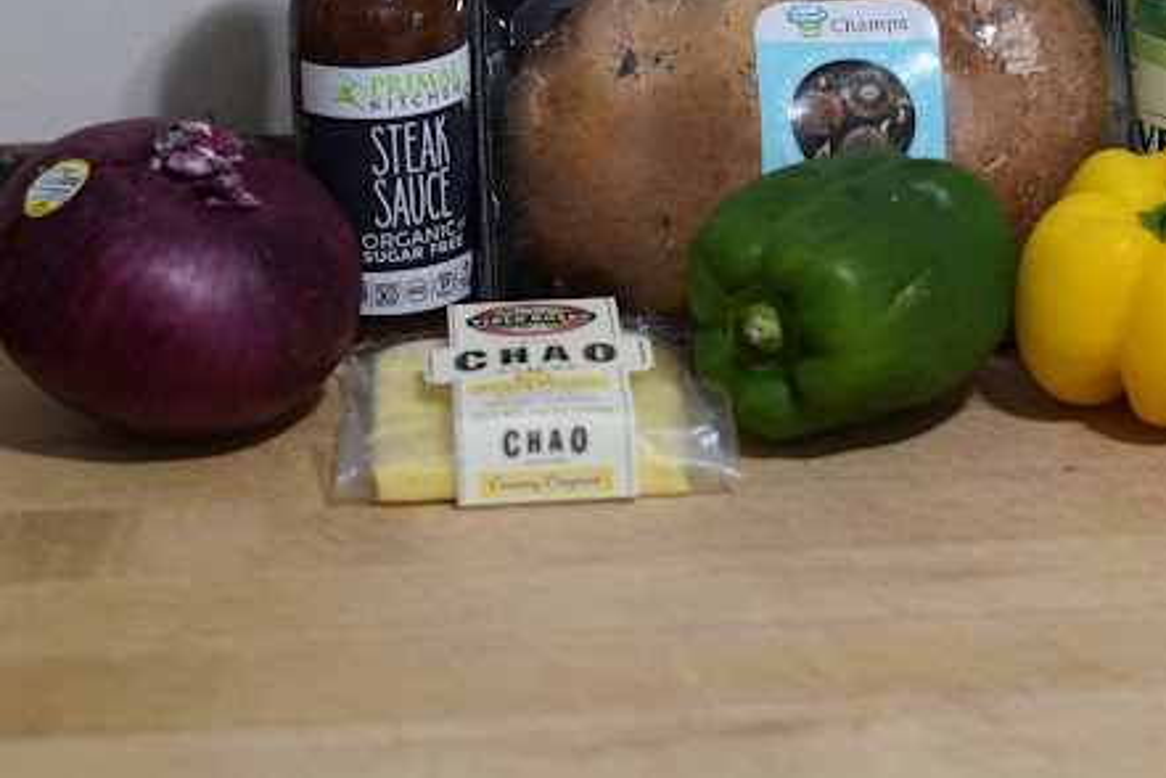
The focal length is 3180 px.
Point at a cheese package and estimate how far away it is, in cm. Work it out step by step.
Position in the image: (427, 427)
Edges: (342, 427), (733, 432)
Size in pixels = √((733 − 342)² + (432 − 427)²) = 391 px
Real size ≈ 11.7 cm
Distance = focal length × real size / size in pixels = 3180 × 11.7 / 391 = 95.2 cm
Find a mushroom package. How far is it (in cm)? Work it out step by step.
Position in the image: (712, 123)
Edges: (501, 165), (1103, 27)
Size in pixels = √((1103 − 501)² + (165 − 27)²) = 618 px
Real size ≈ 19.9 cm
Distance = focal length × real size / size in pixels = 3180 × 19.9 / 618 = 102.4 cm
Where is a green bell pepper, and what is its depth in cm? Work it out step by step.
Position in the image: (850, 289)
Edges: (696, 347), (1008, 228)
Size in pixels = √((1008 − 696)² + (347 − 228)²) = 334 px
Real size ≈ 10.0 cm
Distance = focal length × real size / size in pixels = 3180 × 10.0 / 334 = 95.2 cm
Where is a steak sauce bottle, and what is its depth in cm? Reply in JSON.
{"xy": [384, 46], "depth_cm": 98.5}
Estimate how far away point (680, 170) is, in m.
1.015
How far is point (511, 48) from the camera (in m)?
1.027
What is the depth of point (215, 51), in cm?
109.2
